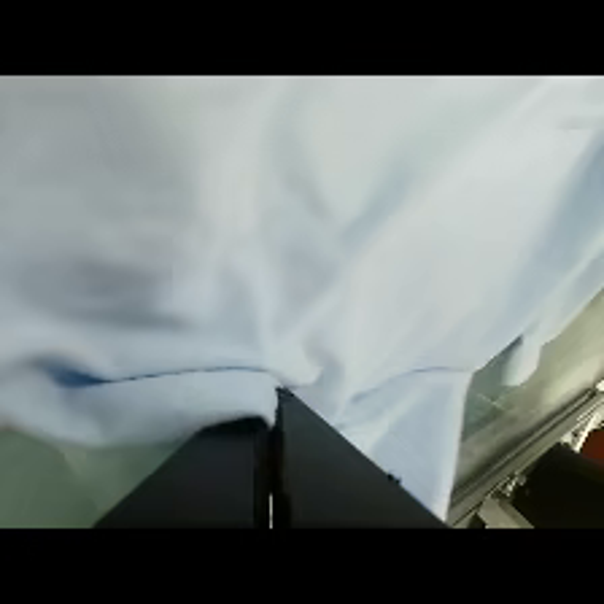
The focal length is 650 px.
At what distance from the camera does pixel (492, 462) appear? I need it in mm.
492
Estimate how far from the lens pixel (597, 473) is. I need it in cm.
54.1
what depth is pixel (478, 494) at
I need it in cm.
49.8
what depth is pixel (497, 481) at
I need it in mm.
517
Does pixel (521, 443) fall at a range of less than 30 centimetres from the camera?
nope
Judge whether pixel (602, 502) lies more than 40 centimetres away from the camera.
yep
